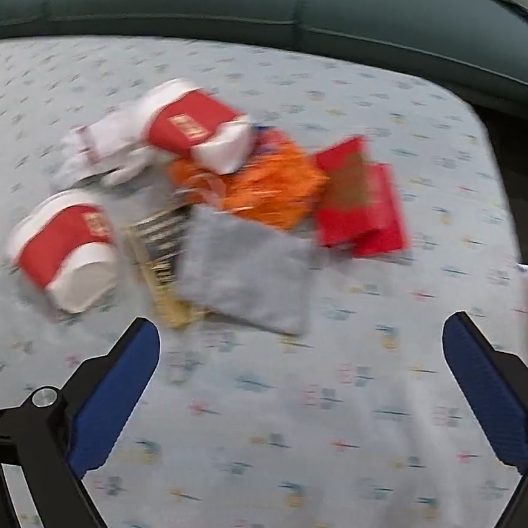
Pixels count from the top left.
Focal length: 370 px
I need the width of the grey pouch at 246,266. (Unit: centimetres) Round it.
Maybe 10 centimetres.
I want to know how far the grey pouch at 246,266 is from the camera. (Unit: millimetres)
Looks like 262 millimetres.
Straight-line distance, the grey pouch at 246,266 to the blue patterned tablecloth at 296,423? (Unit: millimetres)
Close to 116 millimetres.
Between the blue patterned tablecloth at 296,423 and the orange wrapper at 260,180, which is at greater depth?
The orange wrapper is farther.
